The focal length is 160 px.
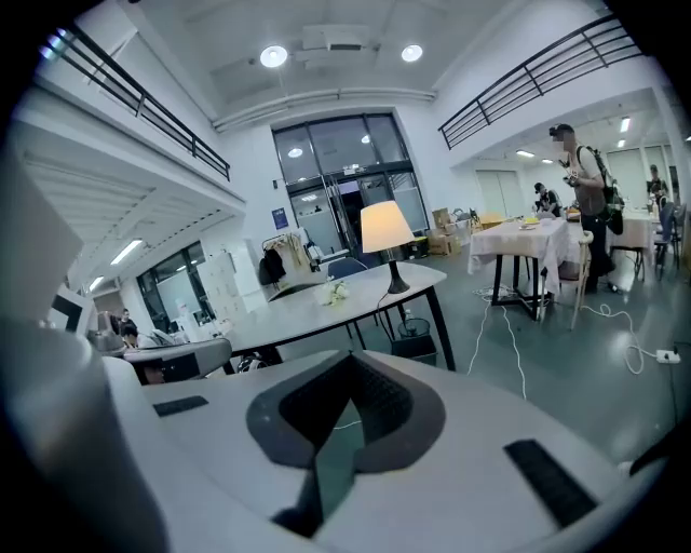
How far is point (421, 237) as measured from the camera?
4228 millimetres

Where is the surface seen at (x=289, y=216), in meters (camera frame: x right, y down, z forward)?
(-1.391, -1.267, 3.544)

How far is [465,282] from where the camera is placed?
6.778 feet

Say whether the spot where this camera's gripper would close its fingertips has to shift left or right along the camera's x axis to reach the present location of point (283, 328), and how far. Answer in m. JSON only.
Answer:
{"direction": "left", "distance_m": 0.280}

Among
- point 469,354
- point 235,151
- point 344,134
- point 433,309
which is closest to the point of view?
point 433,309

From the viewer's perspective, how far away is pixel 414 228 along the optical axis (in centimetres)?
430.8

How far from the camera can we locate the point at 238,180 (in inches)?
125.63

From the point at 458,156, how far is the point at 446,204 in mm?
1523

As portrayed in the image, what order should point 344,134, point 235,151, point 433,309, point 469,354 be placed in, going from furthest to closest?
point 344,134, point 235,151, point 469,354, point 433,309

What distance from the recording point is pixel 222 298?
124.08 inches

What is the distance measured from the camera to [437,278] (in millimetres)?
679

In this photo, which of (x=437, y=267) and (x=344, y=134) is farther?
(x=344, y=134)

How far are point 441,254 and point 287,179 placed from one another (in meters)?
4.283

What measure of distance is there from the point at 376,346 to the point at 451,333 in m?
0.701

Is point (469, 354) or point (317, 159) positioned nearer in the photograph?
point (469, 354)

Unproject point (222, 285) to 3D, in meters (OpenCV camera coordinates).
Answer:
(-2.853, 0.321, 3.123)

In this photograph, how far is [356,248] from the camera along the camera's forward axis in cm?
391.6

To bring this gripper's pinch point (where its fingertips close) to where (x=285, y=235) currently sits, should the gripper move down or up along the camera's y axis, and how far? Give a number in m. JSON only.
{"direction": "up", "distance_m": 0.834}

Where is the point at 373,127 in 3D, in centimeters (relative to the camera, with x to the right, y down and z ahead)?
(64.0, -402.7, 369.9)

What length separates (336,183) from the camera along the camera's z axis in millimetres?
3759

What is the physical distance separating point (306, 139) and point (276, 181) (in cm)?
148.8

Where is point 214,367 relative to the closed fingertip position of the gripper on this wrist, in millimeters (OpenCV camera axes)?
(-112, 32, 0)

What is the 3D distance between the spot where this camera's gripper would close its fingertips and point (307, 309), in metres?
0.740

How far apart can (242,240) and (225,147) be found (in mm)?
2653

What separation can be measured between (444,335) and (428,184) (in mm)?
4275

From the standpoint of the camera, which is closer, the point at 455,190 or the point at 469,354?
the point at 469,354

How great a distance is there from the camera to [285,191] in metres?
3.431
